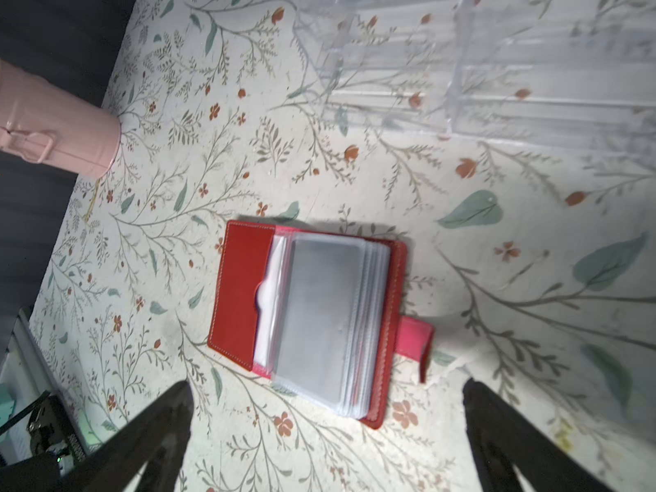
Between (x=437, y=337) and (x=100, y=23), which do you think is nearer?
(x=437, y=337)

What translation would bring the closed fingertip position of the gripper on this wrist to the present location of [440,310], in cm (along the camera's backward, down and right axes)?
(-6.0, -1.5, 6.2)

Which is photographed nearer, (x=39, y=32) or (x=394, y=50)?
(x=394, y=50)

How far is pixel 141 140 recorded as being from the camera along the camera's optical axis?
1.175 feet

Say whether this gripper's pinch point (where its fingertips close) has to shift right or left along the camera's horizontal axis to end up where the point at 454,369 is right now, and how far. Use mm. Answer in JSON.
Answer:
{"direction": "right", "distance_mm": 66}

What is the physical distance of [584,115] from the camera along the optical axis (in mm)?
135

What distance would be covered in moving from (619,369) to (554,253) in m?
0.052

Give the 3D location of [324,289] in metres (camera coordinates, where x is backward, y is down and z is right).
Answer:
(-0.171, 0.025, -0.002)

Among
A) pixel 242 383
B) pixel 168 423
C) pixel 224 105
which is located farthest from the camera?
pixel 224 105

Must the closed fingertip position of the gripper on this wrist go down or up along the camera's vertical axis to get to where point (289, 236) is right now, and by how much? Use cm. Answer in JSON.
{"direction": "up", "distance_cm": 5.6}

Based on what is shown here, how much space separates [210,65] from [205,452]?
13.84 inches

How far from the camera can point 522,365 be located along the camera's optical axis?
0.135 m

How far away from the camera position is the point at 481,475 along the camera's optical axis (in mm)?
89

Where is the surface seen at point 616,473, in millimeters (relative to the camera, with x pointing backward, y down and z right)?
(-114, 89, 121)

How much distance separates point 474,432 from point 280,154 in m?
0.213

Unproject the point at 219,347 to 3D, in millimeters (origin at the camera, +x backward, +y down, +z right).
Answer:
(-233, 79, -91)

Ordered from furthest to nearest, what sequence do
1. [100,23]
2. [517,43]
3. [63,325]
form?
[100,23] → [63,325] → [517,43]

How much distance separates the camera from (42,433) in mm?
350

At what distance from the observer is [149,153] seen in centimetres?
34.2

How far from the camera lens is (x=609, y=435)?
11.7 centimetres

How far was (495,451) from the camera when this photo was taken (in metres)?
0.085

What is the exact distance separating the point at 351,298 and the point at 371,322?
0.057 ft

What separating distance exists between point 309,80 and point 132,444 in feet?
0.784

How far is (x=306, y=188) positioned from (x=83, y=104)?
14.00 inches

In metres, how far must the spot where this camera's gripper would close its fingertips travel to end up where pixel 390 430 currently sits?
0.089

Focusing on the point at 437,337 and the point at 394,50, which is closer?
the point at 437,337

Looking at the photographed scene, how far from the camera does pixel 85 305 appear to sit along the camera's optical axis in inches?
14.58
